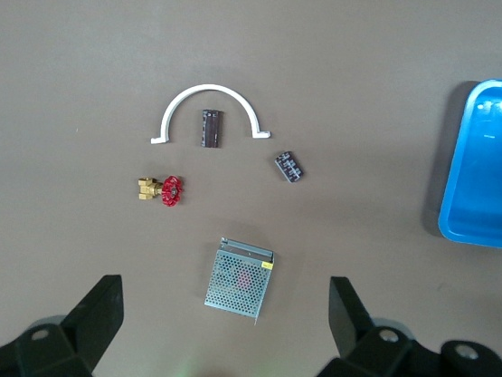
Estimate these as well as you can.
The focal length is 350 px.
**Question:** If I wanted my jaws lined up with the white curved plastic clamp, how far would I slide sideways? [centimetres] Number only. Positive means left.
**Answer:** -2.6

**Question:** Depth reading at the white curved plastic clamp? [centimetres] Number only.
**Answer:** 57.3

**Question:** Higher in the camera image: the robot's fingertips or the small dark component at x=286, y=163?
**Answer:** the small dark component at x=286, y=163

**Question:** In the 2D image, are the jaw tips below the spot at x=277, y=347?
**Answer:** no

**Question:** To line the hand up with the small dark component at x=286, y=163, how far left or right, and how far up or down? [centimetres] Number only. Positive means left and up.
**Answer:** (-7.2, +2.6)

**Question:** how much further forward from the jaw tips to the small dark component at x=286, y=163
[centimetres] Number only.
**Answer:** 41.6

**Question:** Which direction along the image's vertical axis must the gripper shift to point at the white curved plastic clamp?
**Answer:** up

